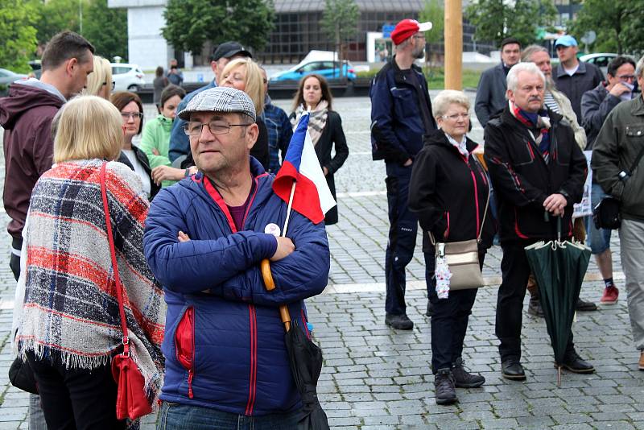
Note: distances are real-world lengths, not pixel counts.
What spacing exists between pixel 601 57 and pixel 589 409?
39116mm

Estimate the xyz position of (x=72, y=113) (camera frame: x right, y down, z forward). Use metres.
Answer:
(-1.04, -0.42, 3.88)

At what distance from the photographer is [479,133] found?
22359 millimetres

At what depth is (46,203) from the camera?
148 inches

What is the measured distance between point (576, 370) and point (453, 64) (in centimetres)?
504

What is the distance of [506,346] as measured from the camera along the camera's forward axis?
622 cm

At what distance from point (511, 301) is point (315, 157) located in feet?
9.92

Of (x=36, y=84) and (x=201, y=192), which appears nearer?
(x=201, y=192)

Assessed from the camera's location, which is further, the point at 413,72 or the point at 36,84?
the point at 413,72

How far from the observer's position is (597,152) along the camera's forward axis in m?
6.52

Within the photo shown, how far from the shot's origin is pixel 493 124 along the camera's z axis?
6.18 m

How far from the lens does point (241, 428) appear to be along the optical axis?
3.17 meters

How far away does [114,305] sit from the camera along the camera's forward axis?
3828 millimetres

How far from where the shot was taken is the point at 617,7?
114ft

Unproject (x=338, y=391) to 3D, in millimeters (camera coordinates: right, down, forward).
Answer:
(106, 1131, 5941)

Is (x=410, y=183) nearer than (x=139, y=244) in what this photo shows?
No

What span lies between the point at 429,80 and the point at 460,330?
48.4m

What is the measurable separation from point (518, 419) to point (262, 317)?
2.74m

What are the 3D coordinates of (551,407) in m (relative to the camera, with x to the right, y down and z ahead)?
(1.39, 1.17, 5.61)

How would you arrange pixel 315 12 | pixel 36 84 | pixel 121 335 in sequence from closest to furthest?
pixel 121 335
pixel 36 84
pixel 315 12

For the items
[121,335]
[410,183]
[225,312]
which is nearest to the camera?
[225,312]

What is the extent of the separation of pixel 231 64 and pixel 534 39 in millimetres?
44438

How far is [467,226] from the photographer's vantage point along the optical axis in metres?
5.85
